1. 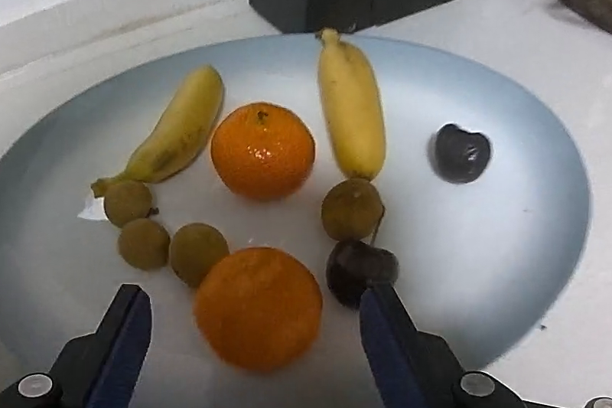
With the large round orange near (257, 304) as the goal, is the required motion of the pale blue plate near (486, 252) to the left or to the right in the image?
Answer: left
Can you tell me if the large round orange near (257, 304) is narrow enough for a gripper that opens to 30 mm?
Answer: no
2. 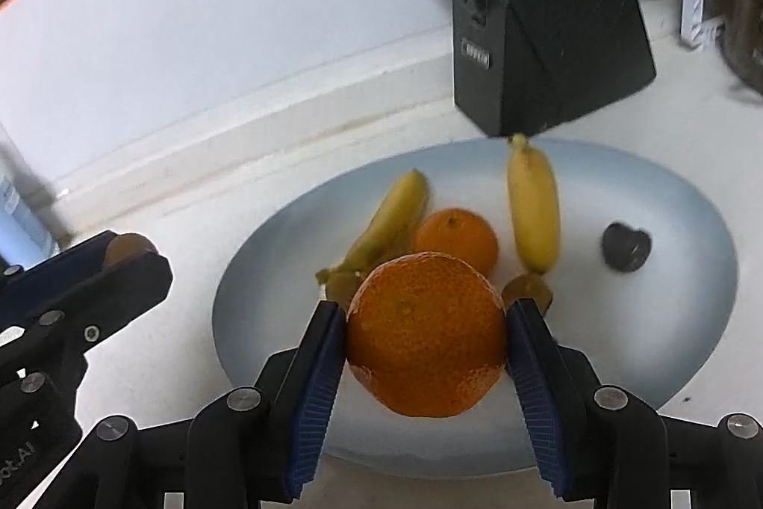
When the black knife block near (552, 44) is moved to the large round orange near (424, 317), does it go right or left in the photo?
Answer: left
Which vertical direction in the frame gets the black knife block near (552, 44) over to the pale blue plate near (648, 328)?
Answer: down
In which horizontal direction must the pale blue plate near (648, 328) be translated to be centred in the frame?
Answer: left
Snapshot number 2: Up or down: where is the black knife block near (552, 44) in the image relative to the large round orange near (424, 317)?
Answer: up
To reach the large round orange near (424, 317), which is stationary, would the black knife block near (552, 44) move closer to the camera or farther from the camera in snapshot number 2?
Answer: closer
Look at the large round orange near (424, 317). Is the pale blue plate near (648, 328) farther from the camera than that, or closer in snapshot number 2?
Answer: farther
